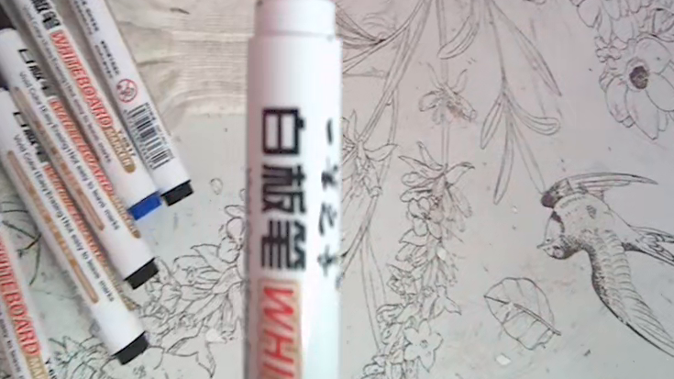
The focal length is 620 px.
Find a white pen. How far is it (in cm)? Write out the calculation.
Position in the image: (293, 49)
Edges: (248, 262), (342, 263)
Apparent size = √((342 − 248)² + (263 − 262)²) = 94 px
Physical size ≈ 1.2 cm
Depth = focal length × physical size / apparent size = 620 × 1.2 / 94 = 7.9 cm
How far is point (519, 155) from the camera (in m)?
0.357
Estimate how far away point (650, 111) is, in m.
0.429
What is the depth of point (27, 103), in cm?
22.9
